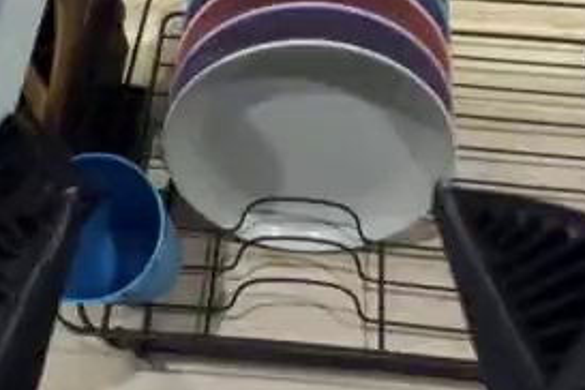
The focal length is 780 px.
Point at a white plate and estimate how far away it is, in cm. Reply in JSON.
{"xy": [316, 133], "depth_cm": 48.0}
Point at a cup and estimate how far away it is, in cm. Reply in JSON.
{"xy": [114, 230], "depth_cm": 45.6}
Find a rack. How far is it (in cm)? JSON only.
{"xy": [560, 144], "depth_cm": 58.2}
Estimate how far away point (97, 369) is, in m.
0.494
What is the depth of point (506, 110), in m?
0.597
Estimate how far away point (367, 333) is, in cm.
50.6
